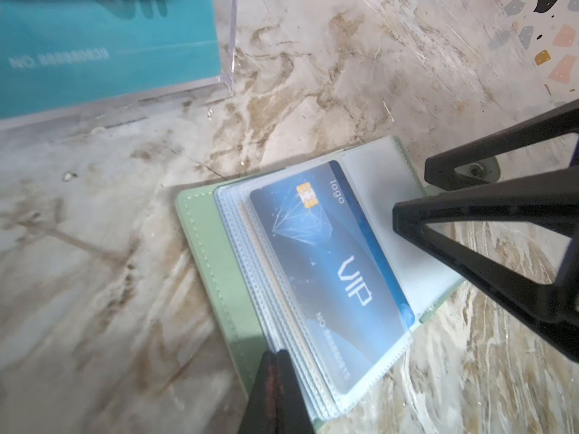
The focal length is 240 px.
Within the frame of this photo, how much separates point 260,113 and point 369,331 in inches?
4.57

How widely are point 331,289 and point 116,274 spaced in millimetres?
83

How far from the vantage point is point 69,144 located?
0.09 metres

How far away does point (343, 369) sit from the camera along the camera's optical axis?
9.9 centimetres

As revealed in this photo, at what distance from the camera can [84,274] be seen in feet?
0.26

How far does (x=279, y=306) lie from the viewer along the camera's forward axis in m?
0.10

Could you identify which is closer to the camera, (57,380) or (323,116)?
(57,380)

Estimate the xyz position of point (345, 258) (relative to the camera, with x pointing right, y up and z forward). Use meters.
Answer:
(0.025, -0.018, 0.114)

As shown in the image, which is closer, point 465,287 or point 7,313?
point 7,313

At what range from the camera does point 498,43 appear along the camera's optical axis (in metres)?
0.41

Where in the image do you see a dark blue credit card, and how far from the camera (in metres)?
(330, 270), 0.108 metres

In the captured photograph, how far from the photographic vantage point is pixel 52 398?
0.215 ft

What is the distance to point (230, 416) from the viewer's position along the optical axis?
8.6 cm

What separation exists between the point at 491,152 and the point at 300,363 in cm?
14.1

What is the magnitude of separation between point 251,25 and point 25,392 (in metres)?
0.19

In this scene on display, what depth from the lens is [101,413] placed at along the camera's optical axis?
7.0 cm

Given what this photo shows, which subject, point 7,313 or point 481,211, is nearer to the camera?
point 7,313

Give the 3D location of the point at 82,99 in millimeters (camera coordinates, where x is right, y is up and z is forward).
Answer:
(-75, 39, 85)

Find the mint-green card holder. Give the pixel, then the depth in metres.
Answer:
(211, 263), 0.092 metres
